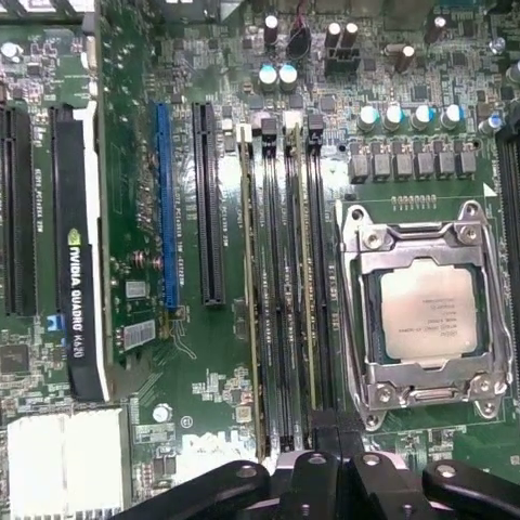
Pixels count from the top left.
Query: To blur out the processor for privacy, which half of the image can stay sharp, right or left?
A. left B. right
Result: A. left
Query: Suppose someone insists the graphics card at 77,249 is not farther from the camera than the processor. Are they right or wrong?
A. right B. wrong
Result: A. right
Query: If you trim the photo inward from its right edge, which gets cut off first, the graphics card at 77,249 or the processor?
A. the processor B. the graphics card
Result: A. the processor
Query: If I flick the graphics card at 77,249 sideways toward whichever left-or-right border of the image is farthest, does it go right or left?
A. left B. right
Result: B. right
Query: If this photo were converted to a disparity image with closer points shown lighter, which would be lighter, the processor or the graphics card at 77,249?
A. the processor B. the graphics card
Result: B. the graphics card
